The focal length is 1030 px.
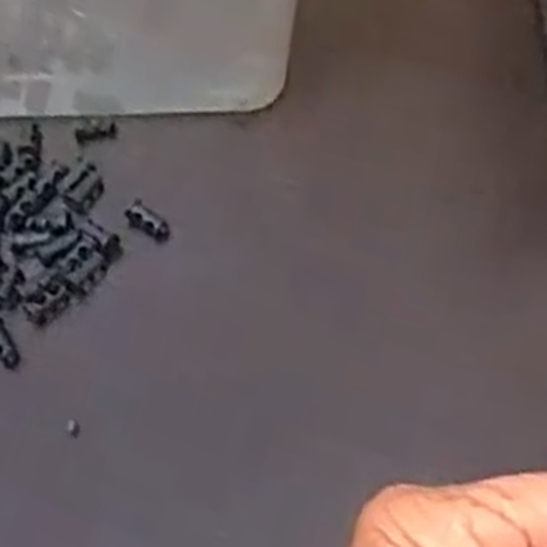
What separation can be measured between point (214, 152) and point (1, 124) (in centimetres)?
8.9

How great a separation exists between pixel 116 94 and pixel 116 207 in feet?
0.18

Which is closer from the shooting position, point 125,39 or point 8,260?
point 8,260

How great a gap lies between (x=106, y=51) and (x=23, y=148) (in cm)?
5.6

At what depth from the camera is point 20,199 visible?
0.39m

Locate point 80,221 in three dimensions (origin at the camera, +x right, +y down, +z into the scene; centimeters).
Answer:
(-7.2, -2.0, 38.2)

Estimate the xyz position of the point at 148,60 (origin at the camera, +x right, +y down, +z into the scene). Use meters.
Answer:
(-0.051, -0.087, 0.420)

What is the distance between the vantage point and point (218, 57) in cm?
41.5

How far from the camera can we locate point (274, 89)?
0.41 metres

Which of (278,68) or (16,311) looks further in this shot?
(278,68)

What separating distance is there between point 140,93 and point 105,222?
0.06 metres

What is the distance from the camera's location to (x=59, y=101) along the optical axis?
1.371 ft

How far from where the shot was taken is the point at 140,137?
0.41 meters

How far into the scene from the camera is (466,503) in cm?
23.6

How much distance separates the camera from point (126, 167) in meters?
0.40

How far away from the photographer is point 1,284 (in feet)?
1.21

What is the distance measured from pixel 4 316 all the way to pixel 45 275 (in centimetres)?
2.1

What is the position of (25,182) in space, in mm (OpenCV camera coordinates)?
(-95, -35, 392)

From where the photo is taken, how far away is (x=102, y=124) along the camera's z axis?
412 millimetres

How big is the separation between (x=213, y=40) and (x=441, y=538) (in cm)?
24.9
